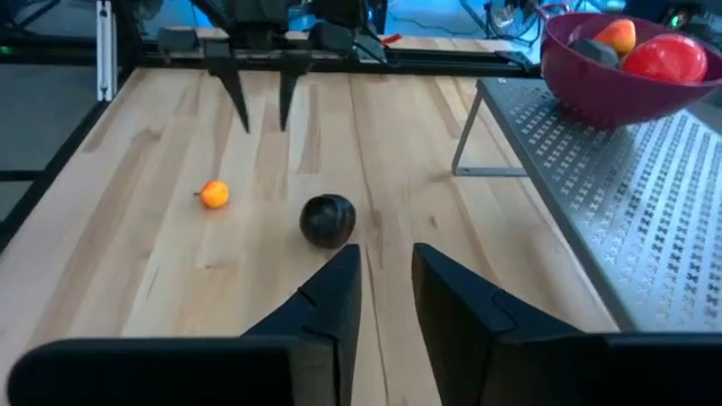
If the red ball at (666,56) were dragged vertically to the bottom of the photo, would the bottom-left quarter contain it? no
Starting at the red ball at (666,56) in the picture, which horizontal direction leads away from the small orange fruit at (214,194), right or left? right
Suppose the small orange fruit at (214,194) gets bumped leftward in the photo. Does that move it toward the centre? no
